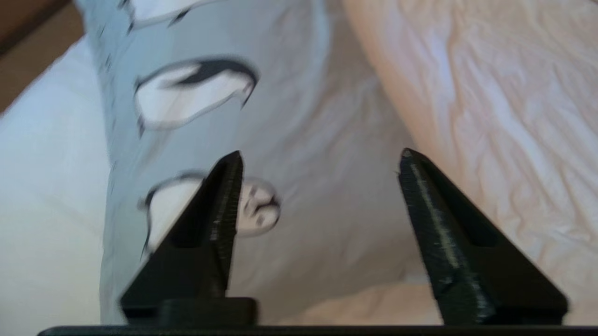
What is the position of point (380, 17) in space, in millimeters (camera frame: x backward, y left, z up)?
(-571, -150, 289)

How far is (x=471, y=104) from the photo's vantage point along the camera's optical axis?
51.0 cm

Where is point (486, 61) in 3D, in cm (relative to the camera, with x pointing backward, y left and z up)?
(-56.3, -34.8, 20.4)

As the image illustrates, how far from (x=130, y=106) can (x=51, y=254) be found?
194 millimetres

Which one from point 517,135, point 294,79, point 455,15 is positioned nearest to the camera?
point 294,79

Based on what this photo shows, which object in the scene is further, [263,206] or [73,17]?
[73,17]

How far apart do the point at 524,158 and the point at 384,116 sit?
316 millimetres

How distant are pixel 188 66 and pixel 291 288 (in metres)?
0.22

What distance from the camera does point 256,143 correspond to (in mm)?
253

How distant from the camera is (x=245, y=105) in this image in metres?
0.26

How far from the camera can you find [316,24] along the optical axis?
12.73 inches

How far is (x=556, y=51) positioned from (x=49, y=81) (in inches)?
35.93

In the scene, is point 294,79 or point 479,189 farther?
point 479,189

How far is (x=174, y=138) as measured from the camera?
26.3 cm

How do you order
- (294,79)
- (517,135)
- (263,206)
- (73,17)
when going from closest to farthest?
(263,206) → (294,79) → (517,135) → (73,17)

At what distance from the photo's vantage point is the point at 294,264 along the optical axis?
0.805 ft

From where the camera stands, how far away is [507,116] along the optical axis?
51.1 centimetres

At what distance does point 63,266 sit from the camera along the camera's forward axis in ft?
1.07

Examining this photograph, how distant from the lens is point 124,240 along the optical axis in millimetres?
255

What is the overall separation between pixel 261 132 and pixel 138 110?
0.13 metres

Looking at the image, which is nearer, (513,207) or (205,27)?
(205,27)

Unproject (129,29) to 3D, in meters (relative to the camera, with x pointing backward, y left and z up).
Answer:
(-0.328, 0.188, 0.154)

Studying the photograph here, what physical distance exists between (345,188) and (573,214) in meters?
0.41
